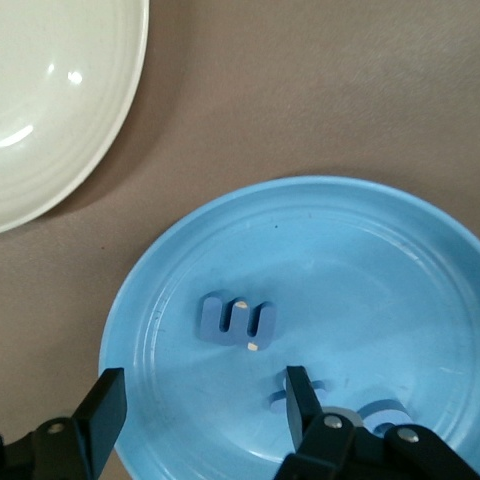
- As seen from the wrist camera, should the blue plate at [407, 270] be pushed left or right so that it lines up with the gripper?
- left
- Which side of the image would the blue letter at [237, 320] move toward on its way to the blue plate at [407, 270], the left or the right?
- right
